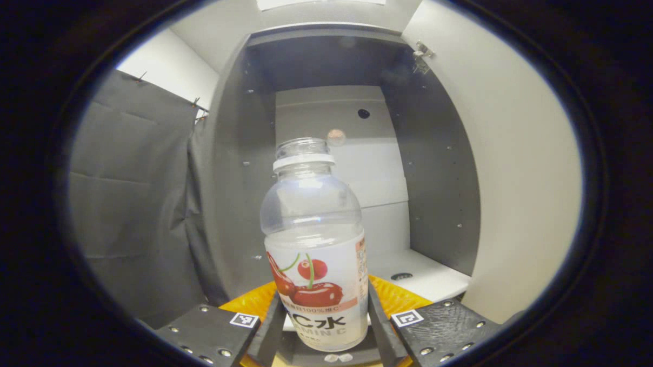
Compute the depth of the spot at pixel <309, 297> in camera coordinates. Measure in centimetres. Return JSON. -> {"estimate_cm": 8.4}
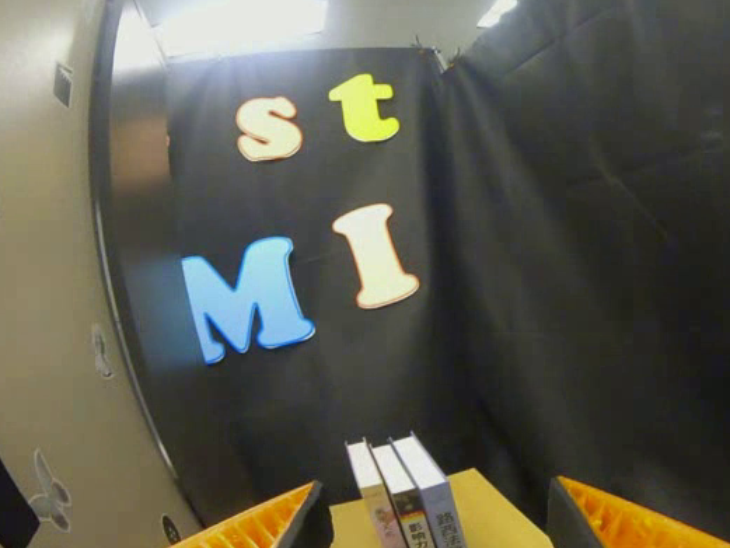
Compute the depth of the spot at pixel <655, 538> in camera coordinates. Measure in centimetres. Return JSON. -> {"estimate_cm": 7.8}
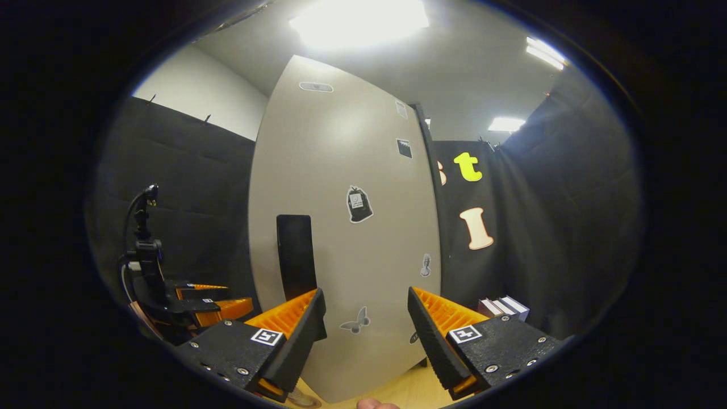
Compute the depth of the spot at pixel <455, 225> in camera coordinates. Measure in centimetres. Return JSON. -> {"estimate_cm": 99.8}
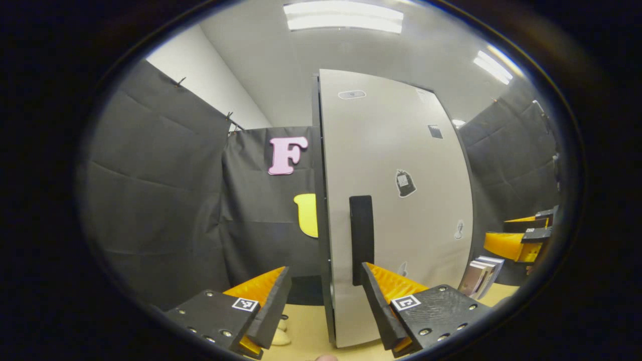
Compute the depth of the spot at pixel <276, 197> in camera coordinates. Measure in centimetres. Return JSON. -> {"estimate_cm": 100.6}
